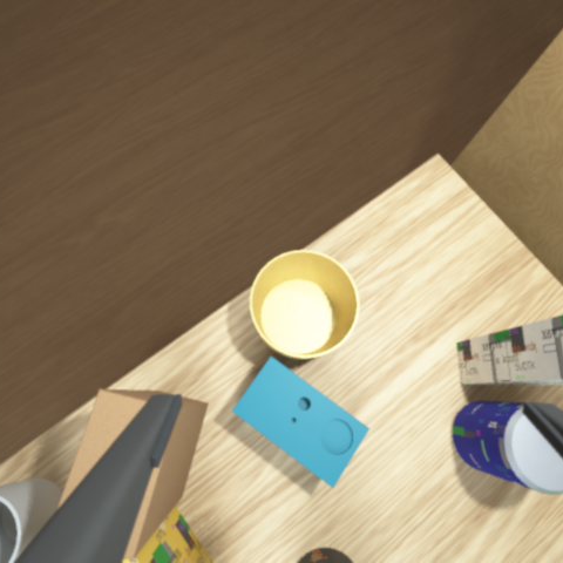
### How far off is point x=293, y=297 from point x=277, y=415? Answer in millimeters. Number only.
144

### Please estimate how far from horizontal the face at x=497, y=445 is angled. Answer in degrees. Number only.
90

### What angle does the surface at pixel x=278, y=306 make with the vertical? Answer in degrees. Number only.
90

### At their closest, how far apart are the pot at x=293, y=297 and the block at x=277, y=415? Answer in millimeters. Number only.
7

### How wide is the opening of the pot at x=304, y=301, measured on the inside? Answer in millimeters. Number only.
106

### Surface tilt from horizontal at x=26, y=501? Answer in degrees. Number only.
88

